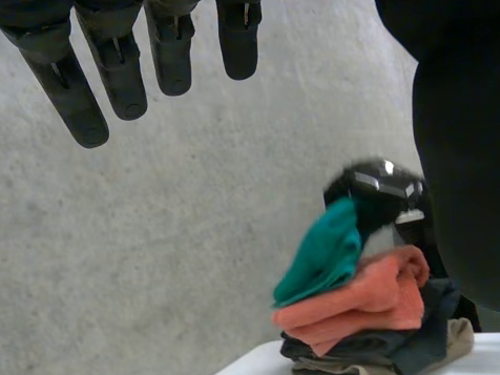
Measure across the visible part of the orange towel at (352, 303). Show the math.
Physical size ~ 23.0 cm
Edge pixels: (278, 325), (425, 282)
Apparent size = sqrt((425 - 278)**2 + (325 - 282)**2) = 153 px
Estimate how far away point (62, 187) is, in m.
0.688
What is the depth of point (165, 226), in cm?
83.8
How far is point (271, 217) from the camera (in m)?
1.116
